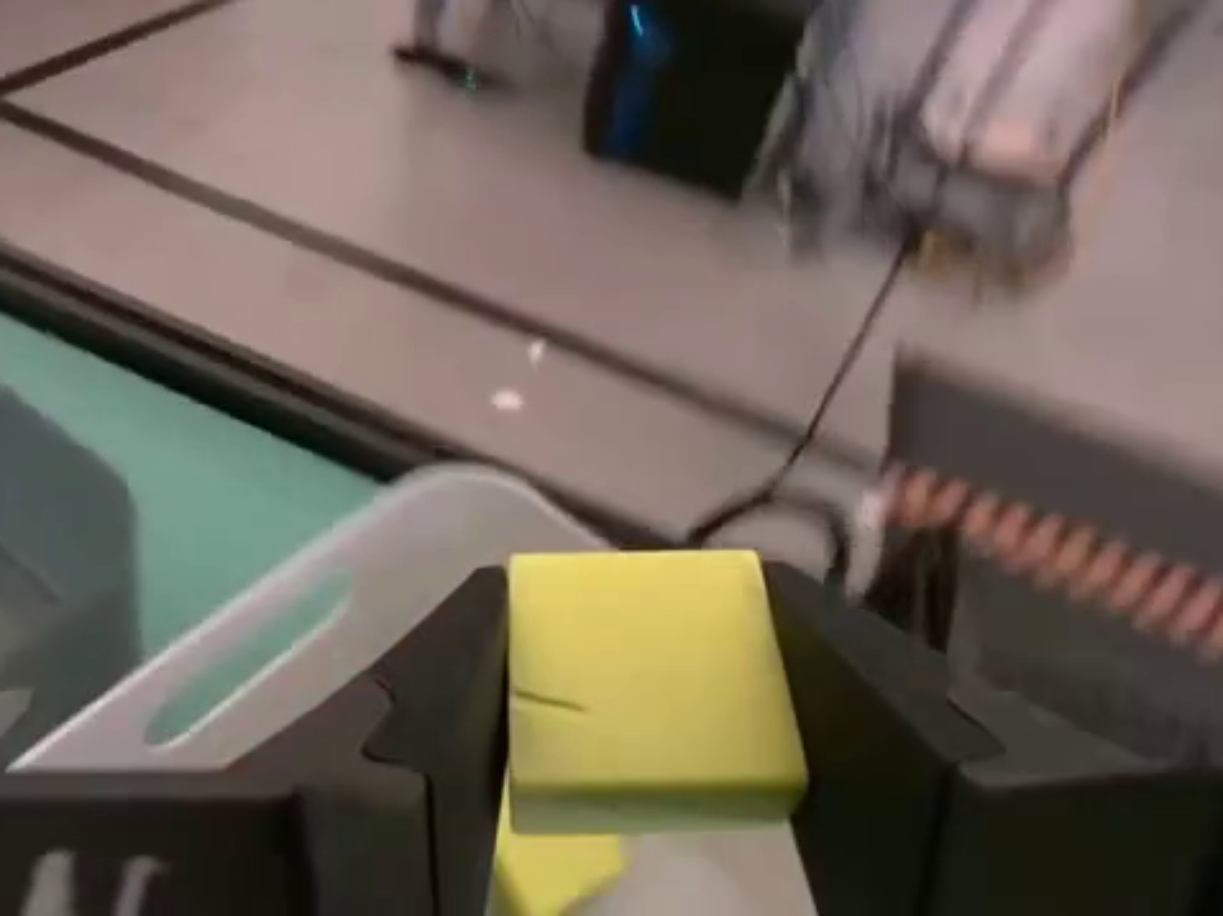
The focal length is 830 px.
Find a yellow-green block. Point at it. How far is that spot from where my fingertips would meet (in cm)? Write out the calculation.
Where the fingertips would meet: pixel (620, 601), depth ~ 10.9 cm
Yellow-green block: pixel (653, 733), depth ~ 8.7 cm
Forward = object depth - fingertip depth = 8.7 - 10.9 = -2.2 cm
Right of the fingertips ~ 0.1 cm
Down from the fingertips ~ 1.0 cm
Total distance = sqrt(forward**2 + right**2 + down**2) = sqrt((-2.2)**2 + 0.1**2 + 1.0**2) = 2.4 cm
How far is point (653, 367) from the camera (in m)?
1.703
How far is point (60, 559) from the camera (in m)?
0.231
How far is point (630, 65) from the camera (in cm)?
205.4
